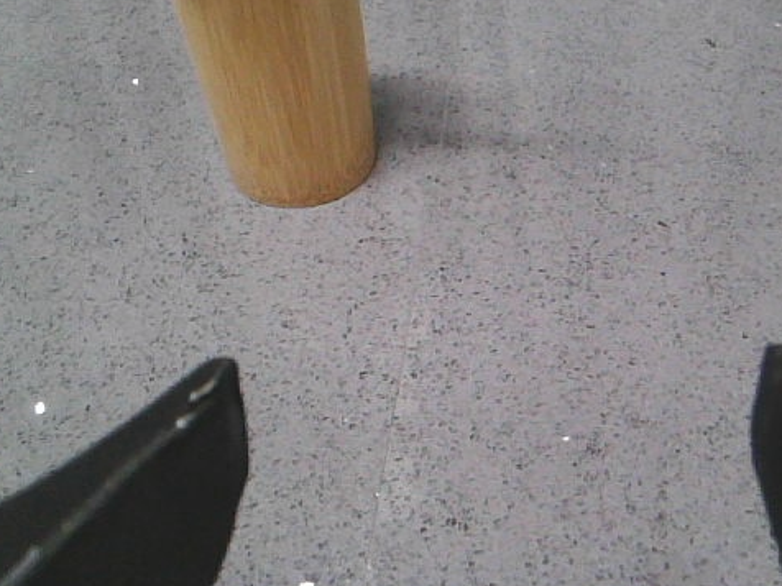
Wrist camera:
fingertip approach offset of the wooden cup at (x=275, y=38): 24.6 cm
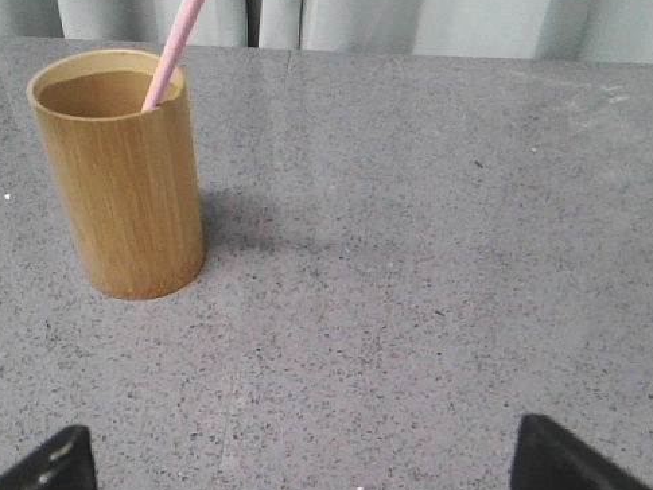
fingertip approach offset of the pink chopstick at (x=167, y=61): 23.7 cm
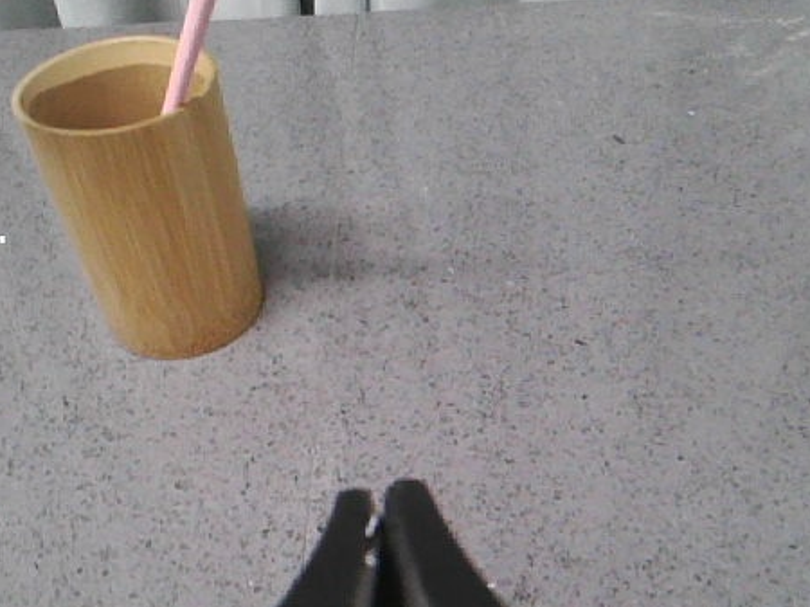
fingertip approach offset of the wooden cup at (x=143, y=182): 24.9 cm
